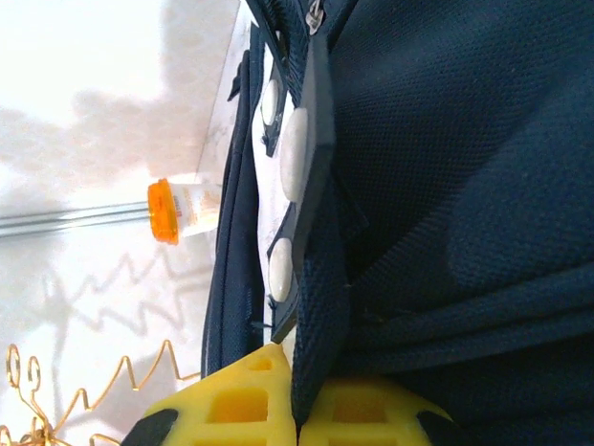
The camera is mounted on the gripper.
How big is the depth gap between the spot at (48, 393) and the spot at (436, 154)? 54.5 cm
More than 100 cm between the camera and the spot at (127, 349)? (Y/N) N
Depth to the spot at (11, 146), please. 51.6 cm
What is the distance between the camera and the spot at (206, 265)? 82.6 cm
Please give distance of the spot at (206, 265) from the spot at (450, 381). 79.3 cm
